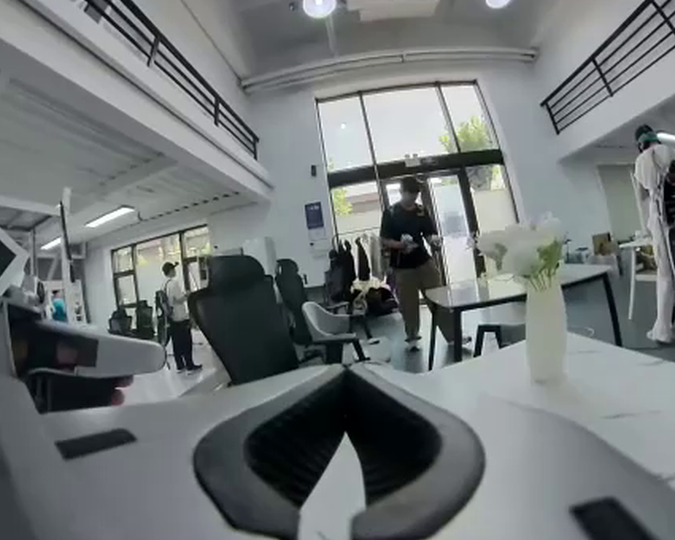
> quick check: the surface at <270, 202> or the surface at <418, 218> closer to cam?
the surface at <418, 218>
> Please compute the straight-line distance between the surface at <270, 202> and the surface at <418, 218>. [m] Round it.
2.9 meters
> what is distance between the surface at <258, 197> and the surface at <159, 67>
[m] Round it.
2.4 meters
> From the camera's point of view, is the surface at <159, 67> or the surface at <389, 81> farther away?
the surface at <389, 81>
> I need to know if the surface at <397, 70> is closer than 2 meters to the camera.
no
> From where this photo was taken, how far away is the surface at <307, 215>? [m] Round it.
4.1 meters
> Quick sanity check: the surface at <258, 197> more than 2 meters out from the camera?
yes
